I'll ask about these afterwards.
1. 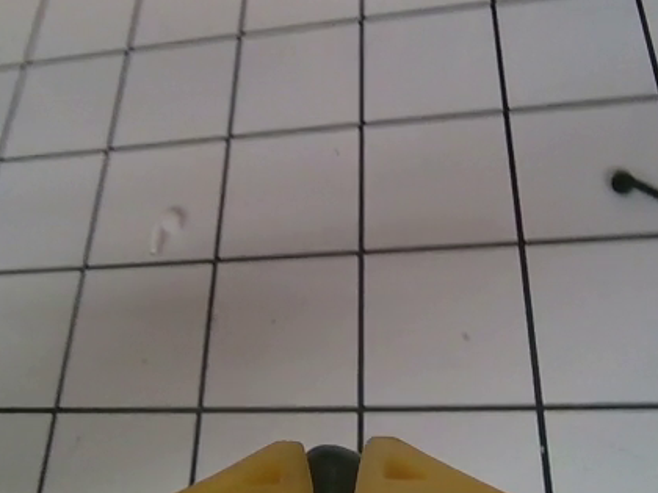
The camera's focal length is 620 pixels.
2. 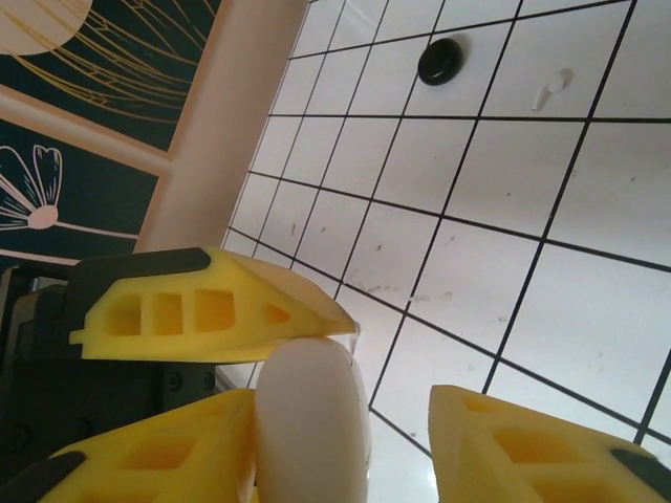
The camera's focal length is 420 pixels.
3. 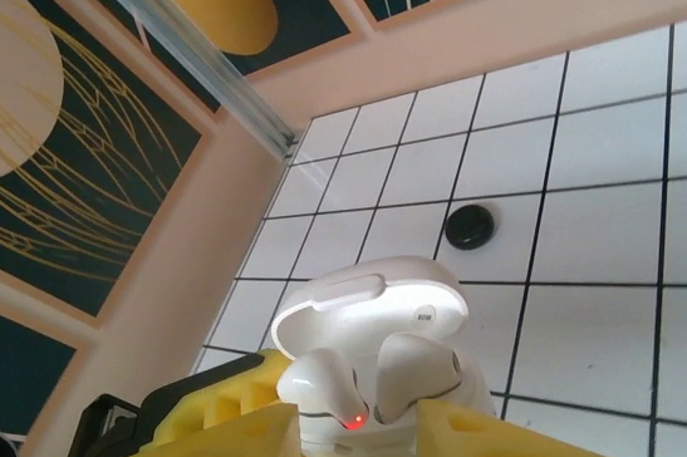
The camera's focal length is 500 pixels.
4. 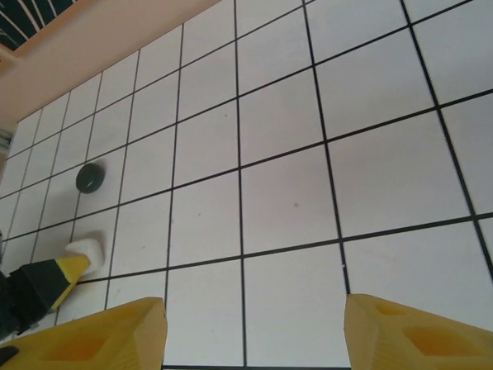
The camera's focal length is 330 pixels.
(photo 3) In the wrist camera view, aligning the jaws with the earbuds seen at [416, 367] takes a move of 1.2 centimeters to the right and 0.6 centimeters up.
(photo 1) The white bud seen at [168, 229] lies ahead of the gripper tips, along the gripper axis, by 33.2 centimeters.
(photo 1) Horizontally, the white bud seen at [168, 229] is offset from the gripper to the left.
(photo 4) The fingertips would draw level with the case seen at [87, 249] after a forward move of 29.0 centimeters.
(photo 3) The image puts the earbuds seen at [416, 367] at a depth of 10.0 centimeters.
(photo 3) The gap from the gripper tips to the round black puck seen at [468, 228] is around 41.0 centimeters.
